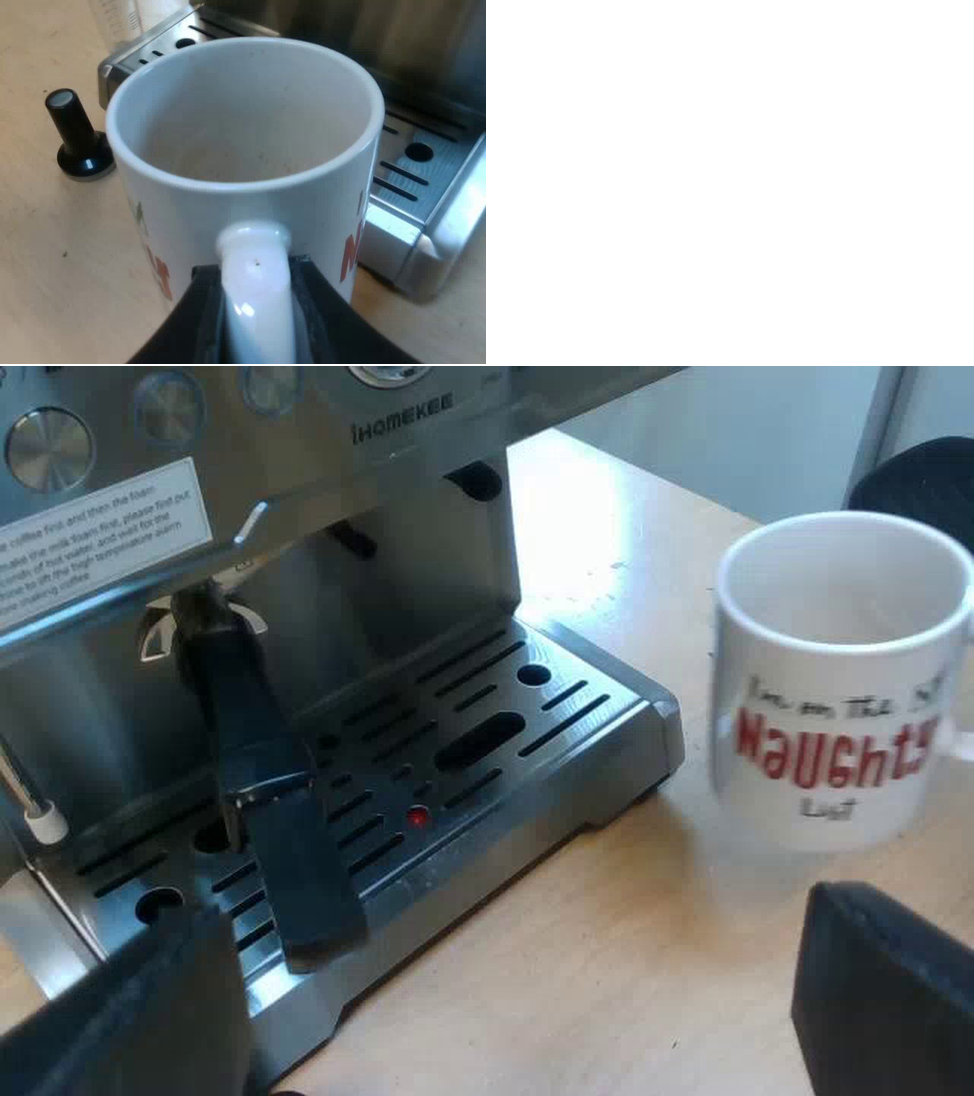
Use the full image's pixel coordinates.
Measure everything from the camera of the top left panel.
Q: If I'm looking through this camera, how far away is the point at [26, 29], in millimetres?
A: 563 mm
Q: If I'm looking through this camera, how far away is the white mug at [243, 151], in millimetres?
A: 190 mm
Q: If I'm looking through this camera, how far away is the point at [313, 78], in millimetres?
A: 164 mm
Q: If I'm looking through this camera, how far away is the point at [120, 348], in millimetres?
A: 307 mm
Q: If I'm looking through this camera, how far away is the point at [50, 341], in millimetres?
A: 312 mm
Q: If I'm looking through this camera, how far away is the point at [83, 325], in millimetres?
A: 319 mm
